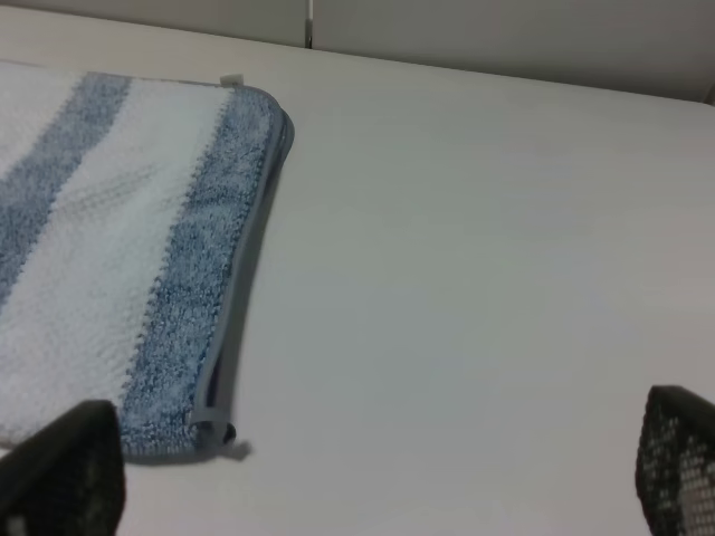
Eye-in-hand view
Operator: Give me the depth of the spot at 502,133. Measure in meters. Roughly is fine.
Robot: It's about 0.61 m away.
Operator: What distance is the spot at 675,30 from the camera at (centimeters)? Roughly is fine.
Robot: Maybe 66 cm.
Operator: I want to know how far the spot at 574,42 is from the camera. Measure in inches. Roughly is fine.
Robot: Close to 26 in.
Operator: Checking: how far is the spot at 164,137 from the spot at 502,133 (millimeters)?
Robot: About 290 mm.
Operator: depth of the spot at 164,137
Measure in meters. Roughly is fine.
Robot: Looks like 0.53 m.
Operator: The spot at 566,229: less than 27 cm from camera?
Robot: no
